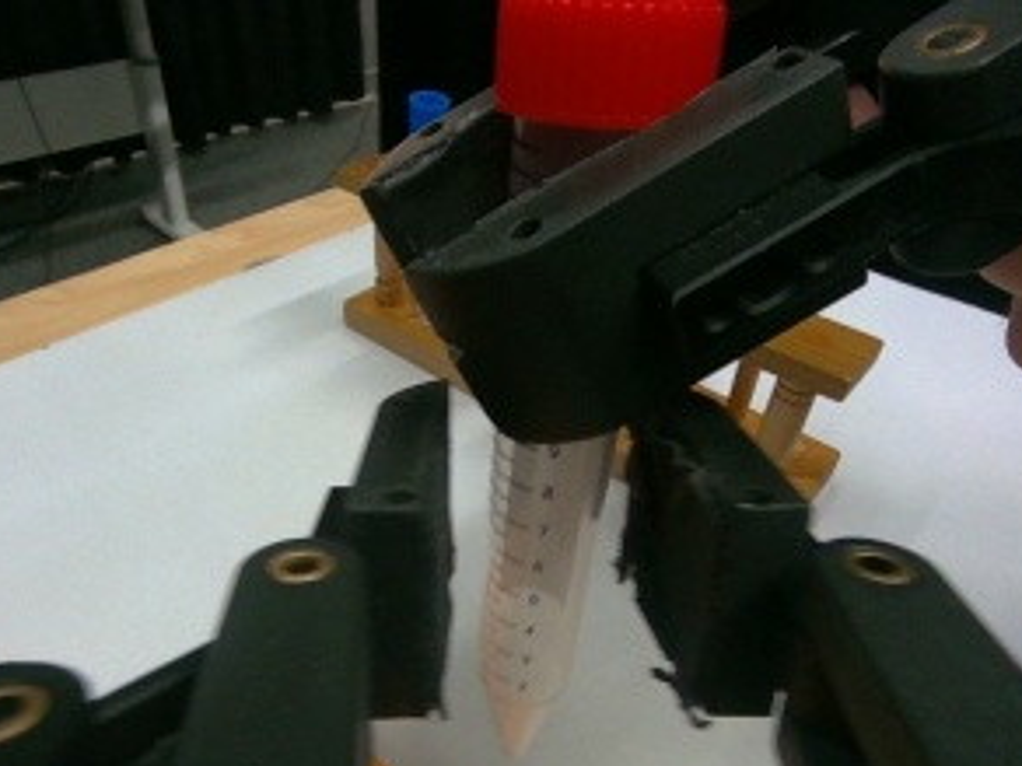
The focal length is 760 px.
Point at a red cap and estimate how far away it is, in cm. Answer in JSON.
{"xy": [610, 61], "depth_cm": 5.8}
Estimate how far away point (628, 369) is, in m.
0.065
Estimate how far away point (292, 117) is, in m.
2.469
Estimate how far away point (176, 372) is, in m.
0.368
